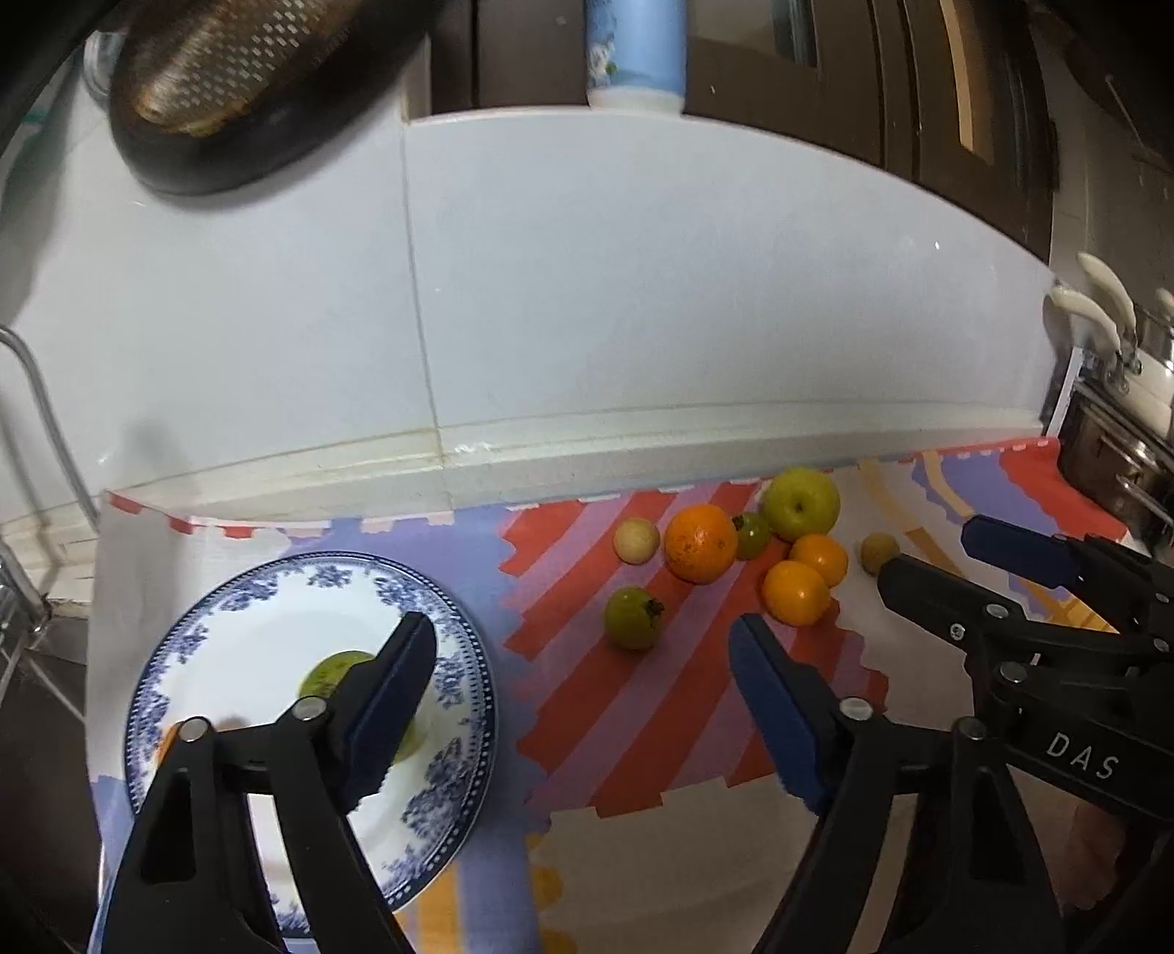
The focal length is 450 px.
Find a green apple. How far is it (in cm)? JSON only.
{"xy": [800, 501], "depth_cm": 24.1}
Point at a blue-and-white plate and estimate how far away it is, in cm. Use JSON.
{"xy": [234, 664], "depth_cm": 18.1}
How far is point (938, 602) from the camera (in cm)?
9.6
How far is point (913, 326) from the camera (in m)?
0.27
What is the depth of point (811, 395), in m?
0.29
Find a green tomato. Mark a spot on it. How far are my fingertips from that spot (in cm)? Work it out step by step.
Where the fingertips would meet: pixel (580, 617), depth ~ 13.1 cm
Green tomato: pixel (752, 528), depth ~ 24.3 cm
Forward = object depth - fingertip depth = 24.3 - 13.1 = 11.2 cm
Right of the fingertips ~ 9.7 cm
Down from the fingertips ~ -1.9 cm
Distance = sqrt(forward**2 + right**2 + down**2) = sqrt(11.2**2 + 9.7**2 + (-1.9)**2) = 14.9 cm
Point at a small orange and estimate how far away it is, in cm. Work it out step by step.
Location: (698, 538)
Opposite edges: (700, 504), (700, 583)
Apparent size = 583 - 504 = 79 px
Actual size ~ 4.1 cm
Distance = focal length * actual size / apparent size = 450 * 4.1 / 79 = 23.4 cm
